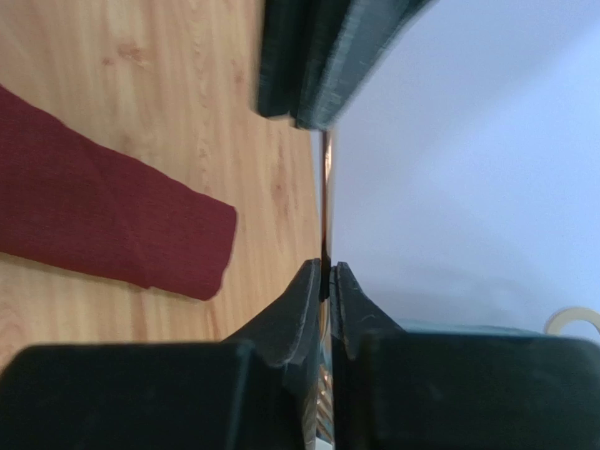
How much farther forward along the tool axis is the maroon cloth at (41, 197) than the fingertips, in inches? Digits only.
2.9

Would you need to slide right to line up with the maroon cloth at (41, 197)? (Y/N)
N

